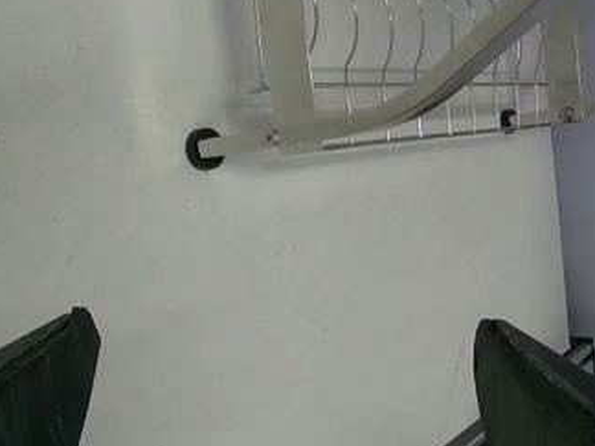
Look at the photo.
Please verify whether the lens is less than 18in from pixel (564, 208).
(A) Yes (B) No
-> B
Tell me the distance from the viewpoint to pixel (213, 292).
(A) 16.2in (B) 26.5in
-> A
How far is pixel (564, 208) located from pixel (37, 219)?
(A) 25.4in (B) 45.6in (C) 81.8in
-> A
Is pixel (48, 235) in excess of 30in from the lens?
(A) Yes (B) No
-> B
